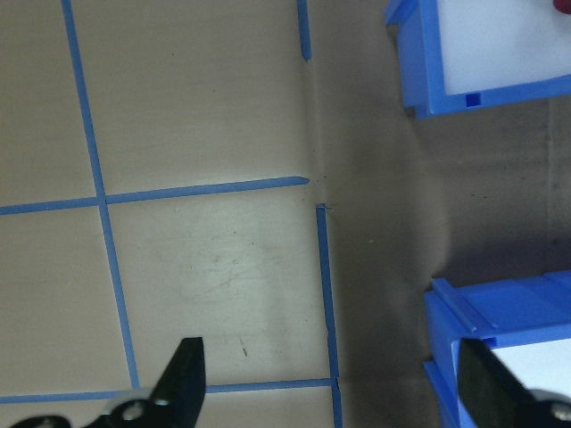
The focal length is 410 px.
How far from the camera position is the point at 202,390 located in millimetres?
140

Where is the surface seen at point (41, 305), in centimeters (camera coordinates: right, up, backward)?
(-29.5, -10.8, -49.0)

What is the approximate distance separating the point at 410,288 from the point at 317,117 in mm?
214

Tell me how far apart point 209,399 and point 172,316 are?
0.374 feet

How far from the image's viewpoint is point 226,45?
42.5cm

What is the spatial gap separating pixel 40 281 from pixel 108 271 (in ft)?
0.278

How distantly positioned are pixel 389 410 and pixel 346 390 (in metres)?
0.056

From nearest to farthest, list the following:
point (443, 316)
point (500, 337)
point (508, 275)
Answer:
point (500, 337), point (443, 316), point (508, 275)

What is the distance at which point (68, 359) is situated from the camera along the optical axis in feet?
1.642

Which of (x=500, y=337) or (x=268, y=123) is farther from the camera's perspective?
(x=268, y=123)

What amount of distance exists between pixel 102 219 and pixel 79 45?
0.616 feet

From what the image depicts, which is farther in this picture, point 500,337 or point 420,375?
point 420,375

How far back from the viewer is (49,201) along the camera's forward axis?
1.530 feet

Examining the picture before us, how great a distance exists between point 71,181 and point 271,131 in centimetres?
23.1

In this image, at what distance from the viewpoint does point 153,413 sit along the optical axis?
102 millimetres

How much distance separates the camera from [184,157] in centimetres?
44.8

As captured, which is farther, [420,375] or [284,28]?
[420,375]

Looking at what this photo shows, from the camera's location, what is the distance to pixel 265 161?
0.444m

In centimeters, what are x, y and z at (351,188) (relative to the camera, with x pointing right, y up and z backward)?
(6.7, 2.8, -44.3)

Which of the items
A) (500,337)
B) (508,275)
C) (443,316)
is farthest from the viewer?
(508,275)

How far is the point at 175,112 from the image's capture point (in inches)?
17.33

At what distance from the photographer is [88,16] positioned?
16.84 inches

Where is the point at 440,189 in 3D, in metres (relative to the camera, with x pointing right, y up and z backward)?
(0.160, 0.026, -0.437)
